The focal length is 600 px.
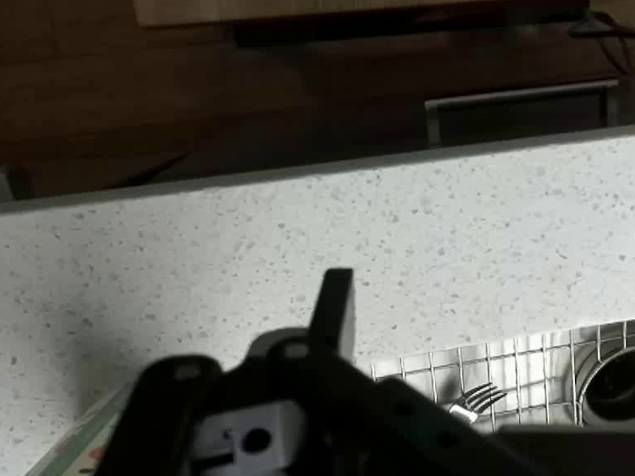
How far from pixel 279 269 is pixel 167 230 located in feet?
0.177

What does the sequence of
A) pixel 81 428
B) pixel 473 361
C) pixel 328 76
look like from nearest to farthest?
pixel 81 428, pixel 473 361, pixel 328 76

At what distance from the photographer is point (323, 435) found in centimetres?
10.1

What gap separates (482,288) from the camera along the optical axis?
0.299 meters

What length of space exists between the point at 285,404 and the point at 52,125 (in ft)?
4.037

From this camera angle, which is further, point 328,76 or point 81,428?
point 328,76

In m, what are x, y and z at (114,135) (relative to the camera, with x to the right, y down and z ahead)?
(-0.384, -0.199, 1.223)

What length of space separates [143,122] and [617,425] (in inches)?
38.84

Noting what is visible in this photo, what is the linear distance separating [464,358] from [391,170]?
1.093 ft

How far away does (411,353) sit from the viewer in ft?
1.014

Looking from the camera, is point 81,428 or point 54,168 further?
point 54,168

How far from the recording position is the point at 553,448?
88mm

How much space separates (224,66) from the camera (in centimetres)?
118.7

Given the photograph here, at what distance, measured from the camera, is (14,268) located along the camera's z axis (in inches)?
11.63

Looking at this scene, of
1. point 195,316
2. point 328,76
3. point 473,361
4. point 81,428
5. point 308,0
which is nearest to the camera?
point 81,428

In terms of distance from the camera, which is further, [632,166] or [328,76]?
[328,76]

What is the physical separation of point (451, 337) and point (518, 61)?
1.034m

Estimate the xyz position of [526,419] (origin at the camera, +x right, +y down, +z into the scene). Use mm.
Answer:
(210, 183, 587)

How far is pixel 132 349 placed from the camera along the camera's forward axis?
1.005 ft

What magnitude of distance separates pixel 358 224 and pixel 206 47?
0.981m

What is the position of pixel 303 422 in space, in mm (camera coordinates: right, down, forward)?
(-2, 35, 117)

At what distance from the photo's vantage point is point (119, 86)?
1198 mm

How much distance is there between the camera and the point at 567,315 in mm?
302
